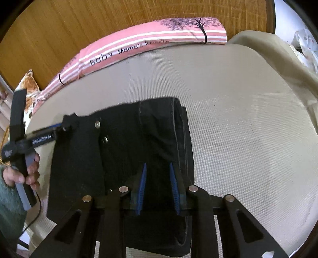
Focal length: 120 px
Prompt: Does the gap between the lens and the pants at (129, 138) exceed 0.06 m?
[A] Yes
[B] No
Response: A

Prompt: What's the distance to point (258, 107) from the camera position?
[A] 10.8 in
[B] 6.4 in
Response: B

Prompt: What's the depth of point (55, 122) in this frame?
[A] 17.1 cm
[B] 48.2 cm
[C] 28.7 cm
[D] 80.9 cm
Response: C

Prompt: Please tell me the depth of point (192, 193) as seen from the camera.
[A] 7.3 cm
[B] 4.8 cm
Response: A

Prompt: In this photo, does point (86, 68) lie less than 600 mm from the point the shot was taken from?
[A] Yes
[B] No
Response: A

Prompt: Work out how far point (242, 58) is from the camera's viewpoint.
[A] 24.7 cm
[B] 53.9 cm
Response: A

